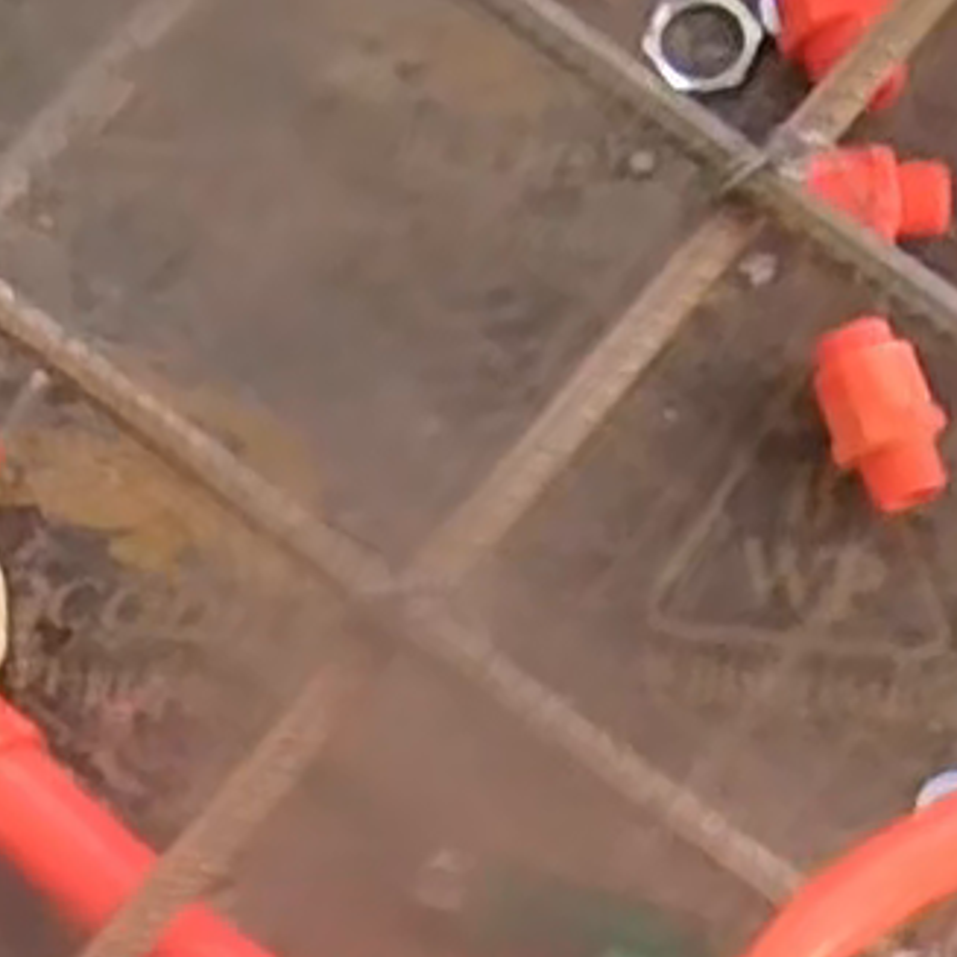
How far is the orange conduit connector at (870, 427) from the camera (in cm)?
57.9
